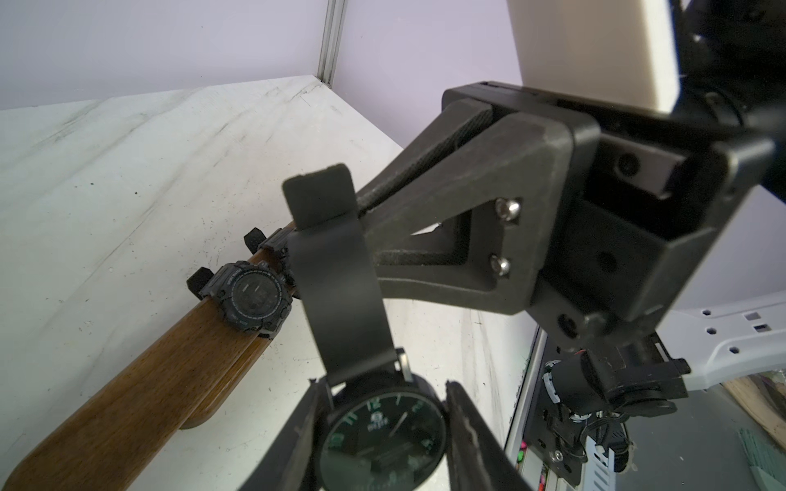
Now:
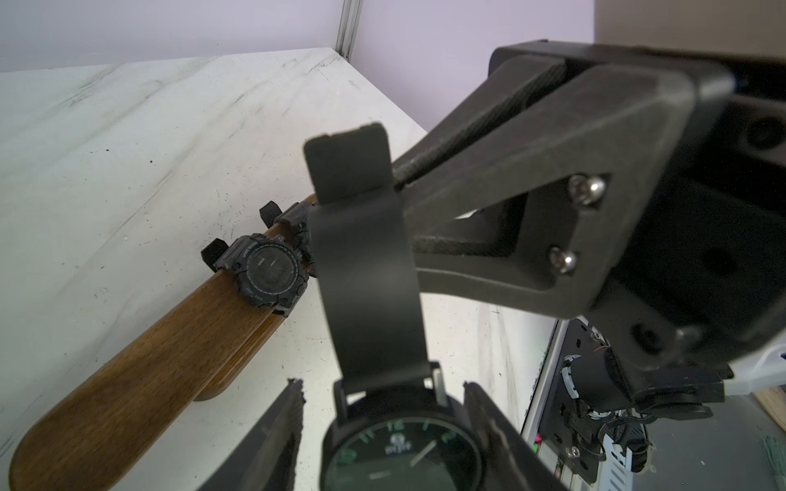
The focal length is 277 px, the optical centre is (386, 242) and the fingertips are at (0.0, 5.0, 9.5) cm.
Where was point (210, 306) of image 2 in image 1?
[196, 334]
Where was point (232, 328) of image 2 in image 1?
[218, 354]
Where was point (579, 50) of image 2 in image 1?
[504, 97]
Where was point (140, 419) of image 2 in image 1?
[127, 449]
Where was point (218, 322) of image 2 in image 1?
[204, 348]
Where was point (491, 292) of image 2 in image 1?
[446, 295]
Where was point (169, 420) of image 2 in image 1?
[156, 448]
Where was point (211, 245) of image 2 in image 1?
[197, 273]
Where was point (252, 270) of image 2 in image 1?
[236, 296]
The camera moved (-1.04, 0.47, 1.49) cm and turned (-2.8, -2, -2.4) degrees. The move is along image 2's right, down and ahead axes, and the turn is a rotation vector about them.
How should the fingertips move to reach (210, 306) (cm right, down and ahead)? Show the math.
Match in image 1: (196, 334)
Lens distortion: small
With the camera's turn undone = (196, 334) rotated by (2.8, 2, 2.4) degrees = (209, 310)
Parallax in y = 310 - 306 = 4 px, too small to triangulate
Depth ≈ 19.3 cm
Right of the camera ≈ -12.3 cm
Down from the camera ≈ 4.2 cm
Offset = (right, down, depth) - fingertips = (-12.3, 4.2, 19.3) - (0.0, 5.0, 9.5) = (-12.3, -0.8, 9.8) cm
Between the fingers? no
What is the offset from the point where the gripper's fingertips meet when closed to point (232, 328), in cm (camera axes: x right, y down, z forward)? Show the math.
Match in image 1: (218, 354)
Lens distortion: small
With the camera's turn undone = (218, 354) rotated by (2.8, 2, 2.4) degrees = (230, 330)
Parallax in x = 230 - 232 = -2 px, too small to triangulate
Depth ≈ 19.5 cm
Right of the camera ≈ -10.8 cm
Down from the camera ≈ 5.7 cm
Offset = (right, down, depth) - fingertips = (-10.8, 5.7, 19.5) - (0.0, 5.0, 9.5) = (-10.8, 0.7, 10.0) cm
Between the fingers? no
